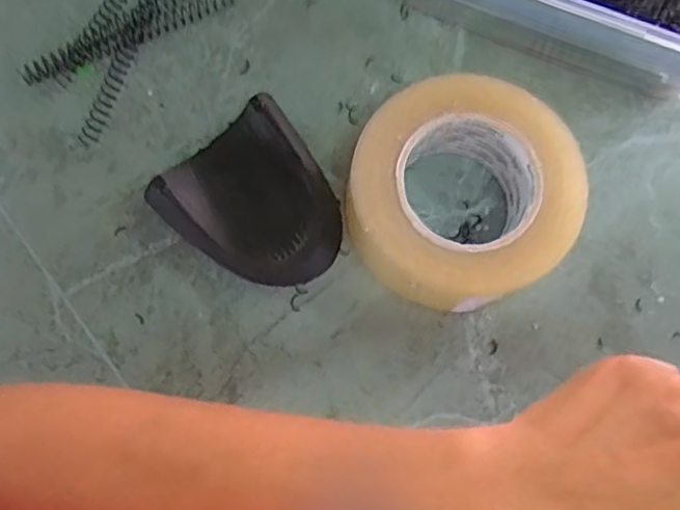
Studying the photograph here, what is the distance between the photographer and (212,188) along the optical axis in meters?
0.383

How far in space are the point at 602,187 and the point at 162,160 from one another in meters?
0.287

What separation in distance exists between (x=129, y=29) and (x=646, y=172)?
14.24 inches

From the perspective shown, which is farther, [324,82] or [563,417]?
[324,82]

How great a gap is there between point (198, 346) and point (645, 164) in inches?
12.23

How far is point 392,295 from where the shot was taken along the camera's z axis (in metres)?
0.397

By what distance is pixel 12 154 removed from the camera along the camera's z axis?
0.404 meters

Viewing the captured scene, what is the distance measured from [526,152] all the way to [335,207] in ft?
0.380

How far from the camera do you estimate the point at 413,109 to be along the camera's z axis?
37.1 centimetres

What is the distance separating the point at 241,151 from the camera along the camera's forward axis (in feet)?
1.258

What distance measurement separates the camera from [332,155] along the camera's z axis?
0.419 metres

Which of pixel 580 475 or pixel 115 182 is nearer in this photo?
pixel 580 475

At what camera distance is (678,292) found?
1.343 ft

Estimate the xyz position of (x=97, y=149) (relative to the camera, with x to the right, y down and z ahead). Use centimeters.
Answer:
(-16.2, -7.1, 40.7)

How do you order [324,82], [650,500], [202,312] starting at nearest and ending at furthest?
[650,500]
[202,312]
[324,82]

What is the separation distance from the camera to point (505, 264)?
359 millimetres

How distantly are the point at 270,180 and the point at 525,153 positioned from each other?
5.95 inches

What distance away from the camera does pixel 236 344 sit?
0.382m

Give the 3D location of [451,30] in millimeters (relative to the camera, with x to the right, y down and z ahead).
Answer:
(76, -156, 446)

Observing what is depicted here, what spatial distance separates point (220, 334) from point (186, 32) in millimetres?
217

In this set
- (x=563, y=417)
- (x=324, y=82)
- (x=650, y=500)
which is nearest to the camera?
(x=650, y=500)

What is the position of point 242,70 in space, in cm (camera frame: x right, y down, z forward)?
(-6.8, -12.8, 43.3)

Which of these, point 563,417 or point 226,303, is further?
point 226,303
